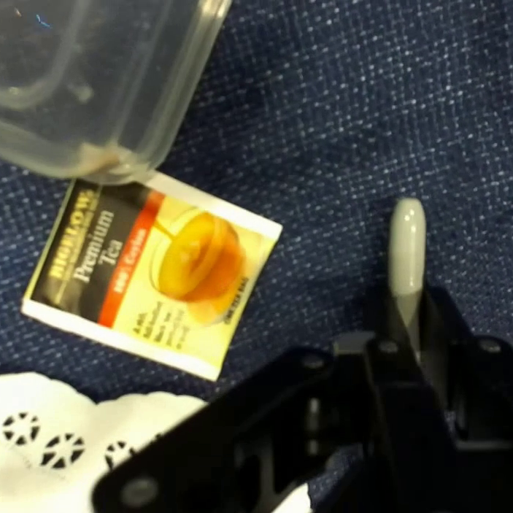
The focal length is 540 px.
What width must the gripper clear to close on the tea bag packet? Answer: Approximately 61 millimeters.
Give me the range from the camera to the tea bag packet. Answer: Approximately 165 millimeters.
